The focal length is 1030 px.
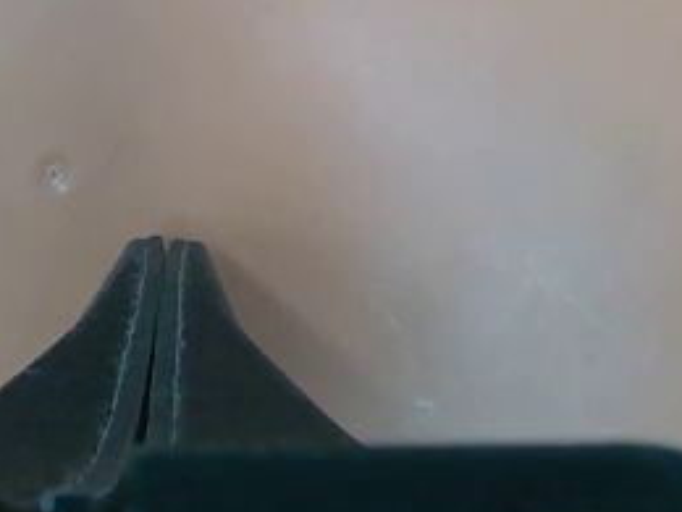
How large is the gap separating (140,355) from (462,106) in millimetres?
64

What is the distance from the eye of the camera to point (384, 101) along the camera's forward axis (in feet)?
0.47

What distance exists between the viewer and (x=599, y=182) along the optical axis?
0.15m

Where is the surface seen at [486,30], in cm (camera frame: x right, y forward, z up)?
(2.0, 14.2, 3.1)

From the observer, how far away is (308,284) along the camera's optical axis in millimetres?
147

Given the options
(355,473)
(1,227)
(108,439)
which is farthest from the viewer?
(1,227)

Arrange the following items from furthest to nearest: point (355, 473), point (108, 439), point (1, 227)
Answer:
point (1, 227)
point (108, 439)
point (355, 473)

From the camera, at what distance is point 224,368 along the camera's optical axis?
0.316 feet

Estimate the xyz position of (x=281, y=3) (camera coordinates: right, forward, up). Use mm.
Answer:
(-8, 137, 34)

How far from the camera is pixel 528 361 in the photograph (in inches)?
6.07

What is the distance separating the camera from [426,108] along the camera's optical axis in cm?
14.3

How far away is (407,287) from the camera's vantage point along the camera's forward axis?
0.487 feet

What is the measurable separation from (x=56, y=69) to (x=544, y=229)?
2.82 inches

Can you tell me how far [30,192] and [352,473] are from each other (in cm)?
11.3

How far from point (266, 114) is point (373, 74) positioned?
16 mm

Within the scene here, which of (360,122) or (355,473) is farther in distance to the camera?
(360,122)

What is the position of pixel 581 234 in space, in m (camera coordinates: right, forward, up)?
(0.033, 0.151, 0.003)

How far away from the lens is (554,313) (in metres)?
0.15

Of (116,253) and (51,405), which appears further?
(116,253)

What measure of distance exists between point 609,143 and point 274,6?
5.1cm

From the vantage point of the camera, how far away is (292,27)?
138 millimetres

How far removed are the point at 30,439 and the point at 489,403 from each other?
89 millimetres

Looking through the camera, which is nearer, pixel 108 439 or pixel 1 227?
pixel 108 439
